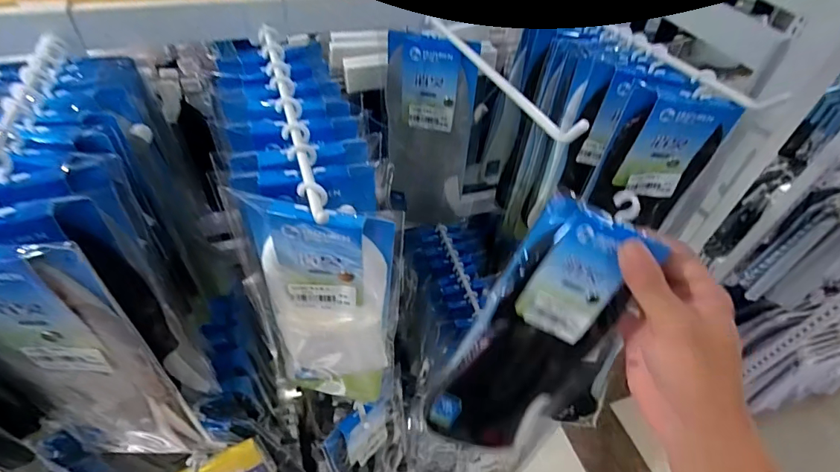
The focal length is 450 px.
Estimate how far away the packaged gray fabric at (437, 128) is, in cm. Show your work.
Edge pixels: (434, 37), (423, 224)
Actual size ≈ 20.7 cm
Size in the image = √((434 - 423)² + (224 - 37)²) = 187 px
Distance from the camera = focal length · actual size / size in the image = 450 · 20.7 / 187 = 49.8 cm
